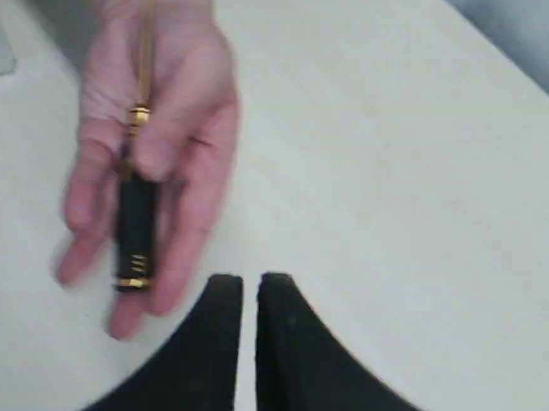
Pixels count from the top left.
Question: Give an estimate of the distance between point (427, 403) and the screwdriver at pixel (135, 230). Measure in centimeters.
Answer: 24.8 cm.

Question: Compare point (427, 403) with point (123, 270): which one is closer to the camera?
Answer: Point (123, 270).

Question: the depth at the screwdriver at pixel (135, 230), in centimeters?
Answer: 24.1 cm.

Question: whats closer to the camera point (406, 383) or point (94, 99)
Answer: Point (94, 99).

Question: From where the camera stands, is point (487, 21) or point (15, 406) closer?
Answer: Point (15, 406).

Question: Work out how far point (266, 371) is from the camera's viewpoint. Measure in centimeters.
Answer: 9.6 cm.

